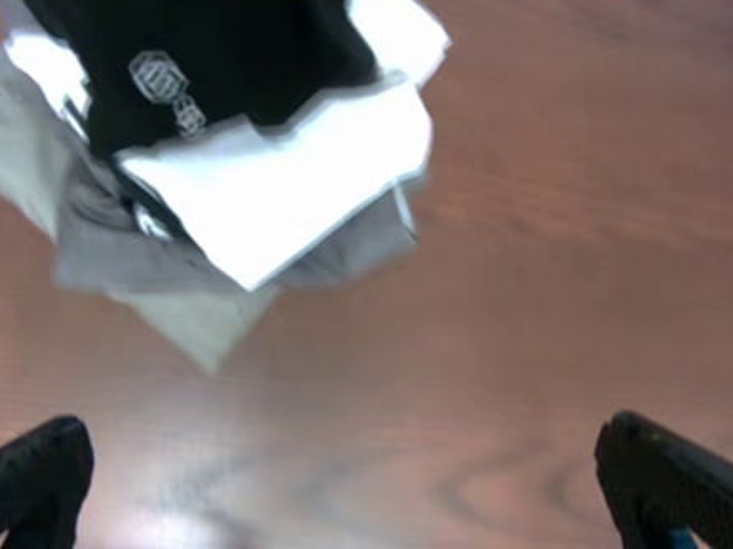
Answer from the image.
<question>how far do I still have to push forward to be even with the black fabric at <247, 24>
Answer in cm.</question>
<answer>23.0</answer>
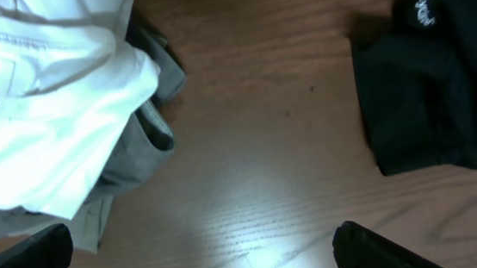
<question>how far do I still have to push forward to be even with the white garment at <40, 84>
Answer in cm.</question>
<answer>12.1</answer>
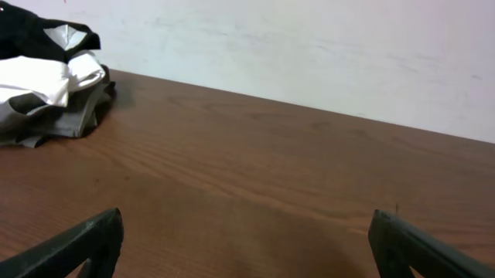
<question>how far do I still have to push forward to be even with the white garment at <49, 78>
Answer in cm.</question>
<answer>30.9</answer>
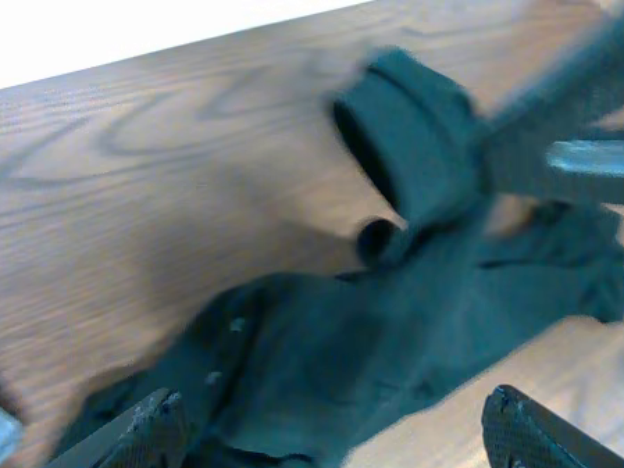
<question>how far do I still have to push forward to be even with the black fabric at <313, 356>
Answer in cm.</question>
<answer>20.6</answer>
